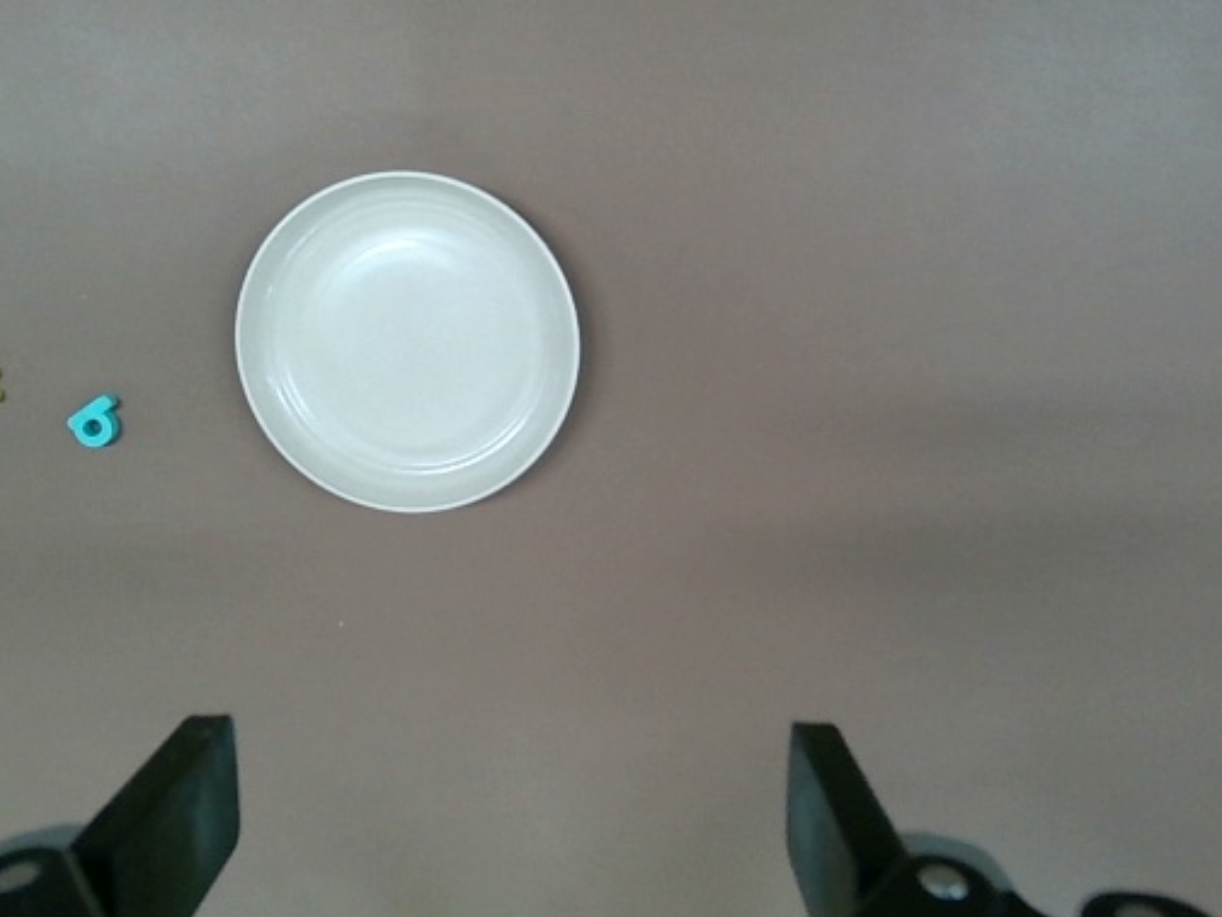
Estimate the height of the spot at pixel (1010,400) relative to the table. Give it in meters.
It's 0.000 m up.
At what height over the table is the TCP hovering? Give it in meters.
I'd estimate 0.410 m.
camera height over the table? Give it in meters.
It's 0.557 m up.
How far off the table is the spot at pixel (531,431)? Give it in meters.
Its height is 0.016 m.
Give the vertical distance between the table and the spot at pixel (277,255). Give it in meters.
Its height is 0.019 m.
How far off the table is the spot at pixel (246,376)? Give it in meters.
It's 0.026 m up.
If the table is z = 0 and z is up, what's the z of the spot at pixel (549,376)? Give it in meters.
It's 0.015 m up.
